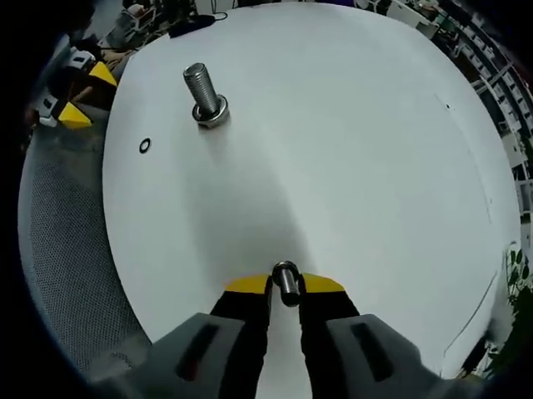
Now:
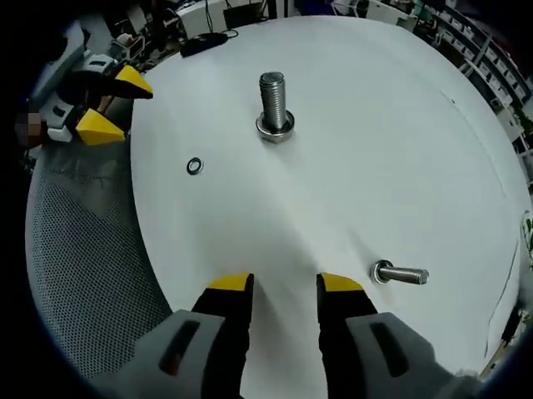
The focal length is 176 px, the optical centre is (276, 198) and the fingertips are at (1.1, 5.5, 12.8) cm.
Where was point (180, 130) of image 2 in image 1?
[145, 111]
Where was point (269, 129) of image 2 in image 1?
[203, 116]
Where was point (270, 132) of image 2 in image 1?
[202, 119]
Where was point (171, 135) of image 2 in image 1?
[138, 116]
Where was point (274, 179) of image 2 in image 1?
[199, 163]
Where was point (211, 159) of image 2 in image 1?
[159, 141]
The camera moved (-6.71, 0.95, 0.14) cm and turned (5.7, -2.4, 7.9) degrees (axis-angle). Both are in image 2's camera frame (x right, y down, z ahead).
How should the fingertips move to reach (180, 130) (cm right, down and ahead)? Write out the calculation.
Match in image 1: (145, 111)
Lens distortion: too large to triangulate
Depth ≈ 18.6 cm
Right of the camera ≈ -12.1 cm
Down from the camera ≈ -8.7 cm
Offset = (right, down, depth) - fingertips = (-12.1, -8.7, 18.6) - (1.1, 5.5, 12.8) = (-13.2, -14.2, 5.8) cm
Between the fingers? no
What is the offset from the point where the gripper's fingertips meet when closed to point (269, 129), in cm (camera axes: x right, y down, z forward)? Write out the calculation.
Match in image 1: (203, 116)
Lens distortion: too large to triangulate
Depth ≈ 15.4 cm
Right of the camera ≈ -0.6 cm
Down from the camera ≈ -6.4 cm
Offset = (right, down, depth) - fingertips = (-0.6, -6.4, 15.4) - (1.1, 5.5, 12.8) = (-1.7, -11.9, 2.6) cm
Between the fingers? no
